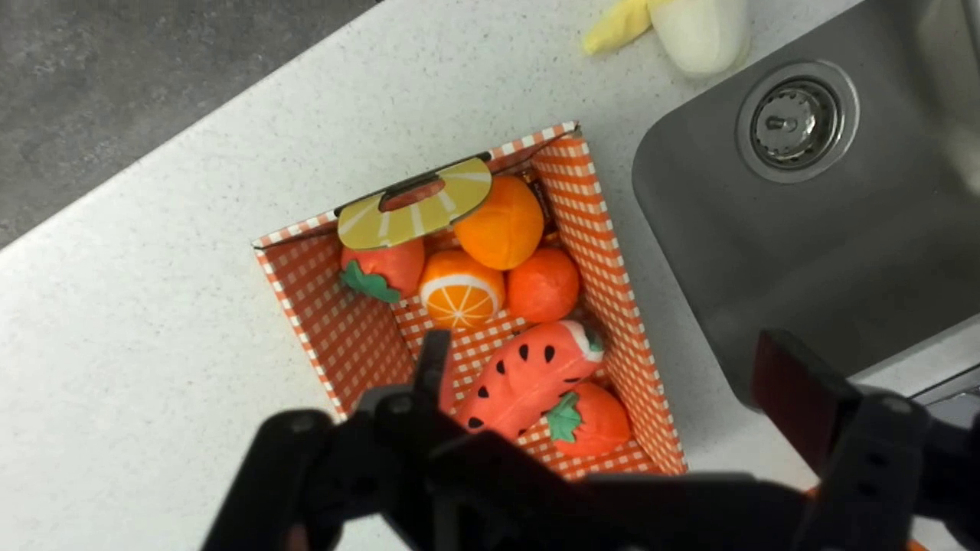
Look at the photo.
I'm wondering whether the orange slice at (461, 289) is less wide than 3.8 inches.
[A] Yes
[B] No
A
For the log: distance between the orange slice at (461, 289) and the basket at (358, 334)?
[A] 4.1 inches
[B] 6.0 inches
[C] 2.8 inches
C
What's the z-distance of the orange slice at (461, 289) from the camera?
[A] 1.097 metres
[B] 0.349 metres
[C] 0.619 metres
B
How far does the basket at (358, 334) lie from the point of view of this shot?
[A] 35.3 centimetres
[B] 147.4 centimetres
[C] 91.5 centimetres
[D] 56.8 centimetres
A
